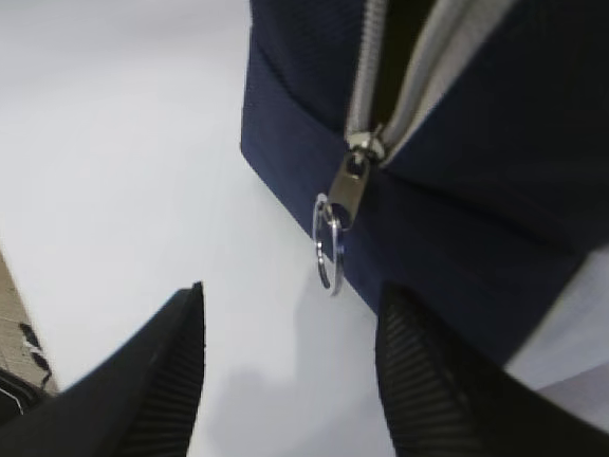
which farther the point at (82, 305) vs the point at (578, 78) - the point at (82, 305)
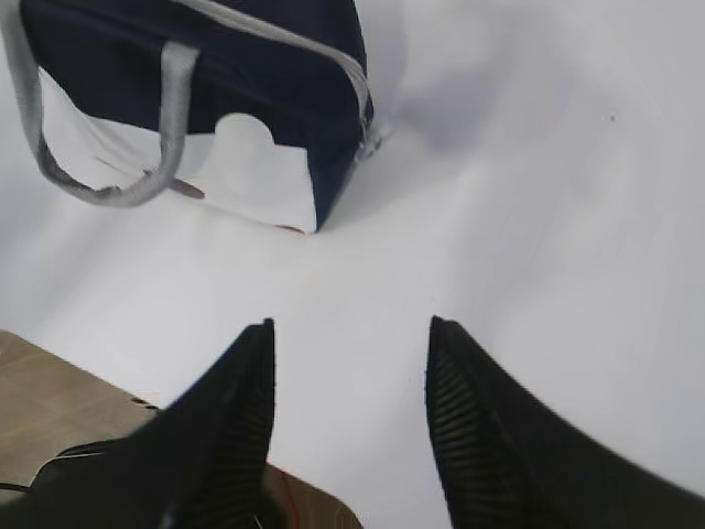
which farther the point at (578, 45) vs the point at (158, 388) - the point at (578, 45)
